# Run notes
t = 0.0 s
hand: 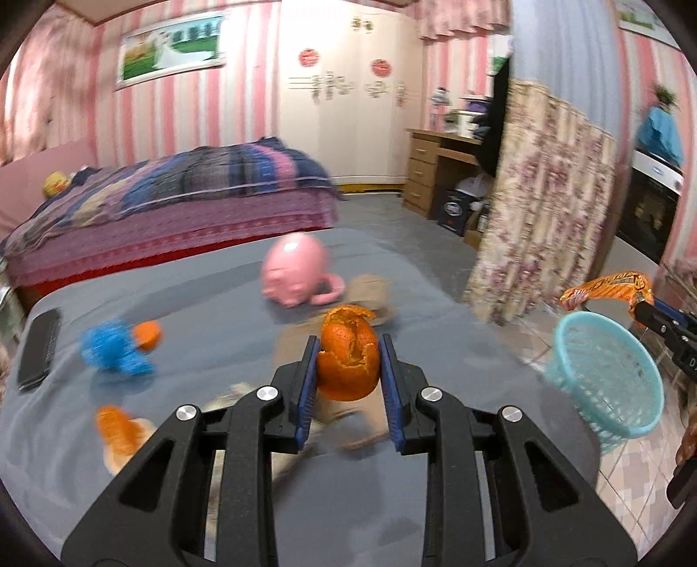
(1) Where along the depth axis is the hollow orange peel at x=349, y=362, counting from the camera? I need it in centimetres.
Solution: 10.9 cm
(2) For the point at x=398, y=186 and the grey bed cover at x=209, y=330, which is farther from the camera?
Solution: The point at x=398, y=186
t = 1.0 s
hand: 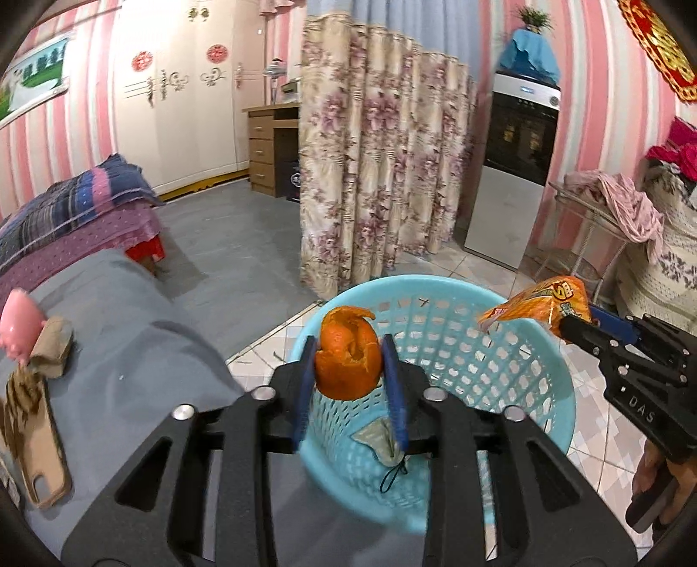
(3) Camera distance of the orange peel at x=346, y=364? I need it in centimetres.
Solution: 10.7 cm
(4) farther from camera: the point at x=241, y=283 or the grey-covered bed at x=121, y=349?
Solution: The point at x=241, y=283
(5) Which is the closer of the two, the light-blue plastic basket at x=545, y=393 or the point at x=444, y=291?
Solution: The light-blue plastic basket at x=545, y=393
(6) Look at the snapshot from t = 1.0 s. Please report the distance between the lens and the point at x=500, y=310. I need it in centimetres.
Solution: 17.4 cm
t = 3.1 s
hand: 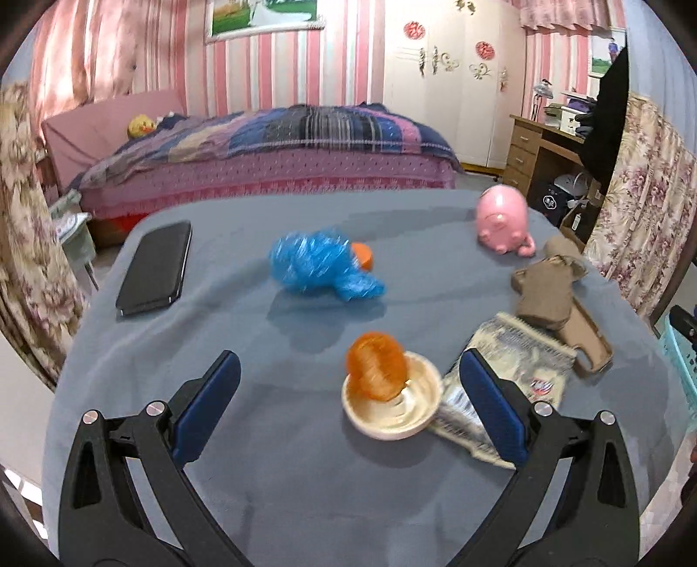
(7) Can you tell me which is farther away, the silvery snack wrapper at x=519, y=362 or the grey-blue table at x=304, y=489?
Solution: The silvery snack wrapper
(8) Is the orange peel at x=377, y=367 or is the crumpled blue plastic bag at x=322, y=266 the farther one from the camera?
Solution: The crumpled blue plastic bag
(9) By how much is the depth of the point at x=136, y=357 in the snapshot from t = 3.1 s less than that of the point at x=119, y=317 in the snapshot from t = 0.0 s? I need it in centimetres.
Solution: 9.5 cm
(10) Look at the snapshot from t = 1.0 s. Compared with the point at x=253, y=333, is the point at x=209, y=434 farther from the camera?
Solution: No
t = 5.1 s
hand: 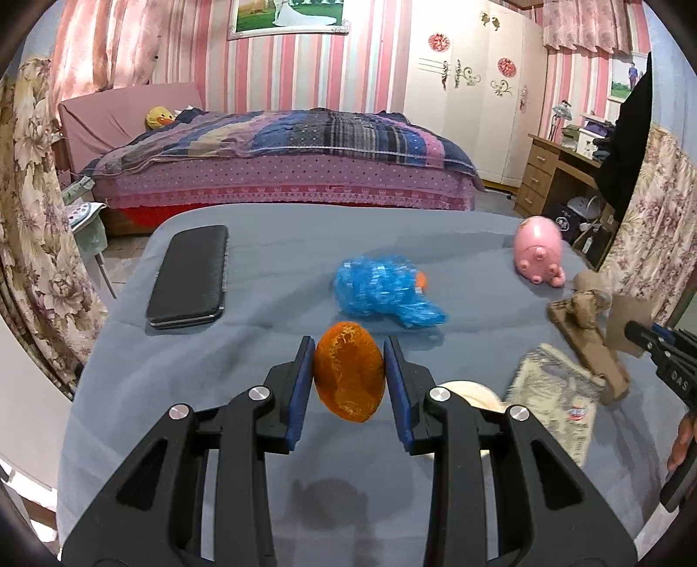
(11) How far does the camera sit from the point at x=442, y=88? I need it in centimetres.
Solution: 192.2 cm
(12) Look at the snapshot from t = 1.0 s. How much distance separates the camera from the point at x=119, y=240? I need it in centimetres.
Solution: 82.2 cm
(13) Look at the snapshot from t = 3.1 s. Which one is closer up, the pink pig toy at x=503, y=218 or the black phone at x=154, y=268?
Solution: The black phone
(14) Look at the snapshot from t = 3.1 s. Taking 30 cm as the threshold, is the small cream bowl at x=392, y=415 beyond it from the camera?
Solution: No
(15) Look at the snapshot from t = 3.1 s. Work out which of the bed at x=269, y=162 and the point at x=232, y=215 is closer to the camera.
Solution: The point at x=232, y=215
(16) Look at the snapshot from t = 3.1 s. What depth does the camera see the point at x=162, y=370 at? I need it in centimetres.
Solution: 16.6 cm
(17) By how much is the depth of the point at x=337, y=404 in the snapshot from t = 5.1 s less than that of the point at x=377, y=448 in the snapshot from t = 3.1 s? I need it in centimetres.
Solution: 3.4 cm
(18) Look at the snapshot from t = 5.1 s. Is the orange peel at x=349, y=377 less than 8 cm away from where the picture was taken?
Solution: No
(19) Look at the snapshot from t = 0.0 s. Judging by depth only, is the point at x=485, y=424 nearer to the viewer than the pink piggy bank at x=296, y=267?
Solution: Yes
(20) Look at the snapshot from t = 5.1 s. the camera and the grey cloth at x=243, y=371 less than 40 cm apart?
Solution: Yes
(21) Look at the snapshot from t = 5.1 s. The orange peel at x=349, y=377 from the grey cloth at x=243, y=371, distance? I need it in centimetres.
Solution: 11.5 cm
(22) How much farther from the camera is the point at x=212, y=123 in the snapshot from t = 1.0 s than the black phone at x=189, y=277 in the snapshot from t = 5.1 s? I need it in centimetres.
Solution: 180.6 cm
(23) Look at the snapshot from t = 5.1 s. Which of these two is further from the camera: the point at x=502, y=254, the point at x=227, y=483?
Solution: The point at x=502, y=254
